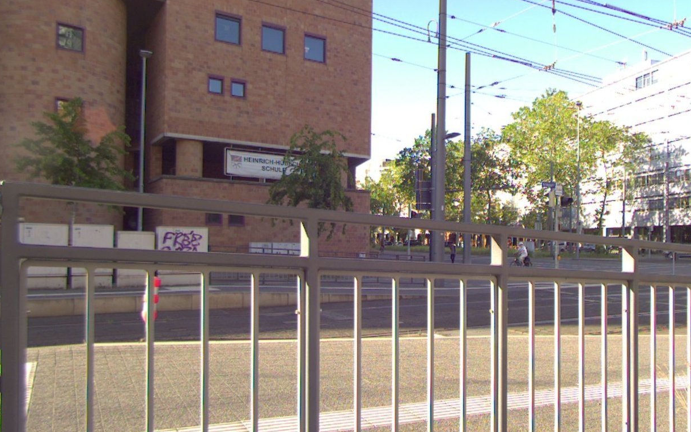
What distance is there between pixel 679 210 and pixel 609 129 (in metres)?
14.2

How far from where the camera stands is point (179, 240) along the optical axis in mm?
13745

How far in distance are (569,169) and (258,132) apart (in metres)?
43.2

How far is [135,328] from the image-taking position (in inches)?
322

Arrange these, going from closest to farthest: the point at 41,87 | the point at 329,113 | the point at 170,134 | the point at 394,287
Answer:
the point at 394,287 < the point at 41,87 < the point at 170,134 < the point at 329,113

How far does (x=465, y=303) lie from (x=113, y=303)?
687cm

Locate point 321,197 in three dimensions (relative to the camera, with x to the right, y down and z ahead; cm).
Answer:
(-109, -85, 2620)

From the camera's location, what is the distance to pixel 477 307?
11.1 metres

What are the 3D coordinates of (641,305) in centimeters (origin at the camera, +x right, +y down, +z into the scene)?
(644, 186, 1160)

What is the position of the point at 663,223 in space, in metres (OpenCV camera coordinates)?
(37.85, 0.85, 63.54)

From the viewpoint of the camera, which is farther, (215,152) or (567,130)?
(567,130)

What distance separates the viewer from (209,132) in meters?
30.0

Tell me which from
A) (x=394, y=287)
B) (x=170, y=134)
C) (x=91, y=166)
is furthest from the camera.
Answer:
(x=170, y=134)

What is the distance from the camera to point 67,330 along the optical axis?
8.26 metres

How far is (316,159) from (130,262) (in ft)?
46.5

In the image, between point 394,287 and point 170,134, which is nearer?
point 394,287

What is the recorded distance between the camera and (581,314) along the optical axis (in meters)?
10.0

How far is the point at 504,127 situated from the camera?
230ft

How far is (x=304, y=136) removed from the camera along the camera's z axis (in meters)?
32.7

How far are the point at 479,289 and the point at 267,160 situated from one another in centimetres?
1927

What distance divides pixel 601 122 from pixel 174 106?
47183 millimetres

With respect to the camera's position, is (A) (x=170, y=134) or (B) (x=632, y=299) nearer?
(B) (x=632, y=299)

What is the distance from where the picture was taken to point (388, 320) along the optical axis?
9.28 m
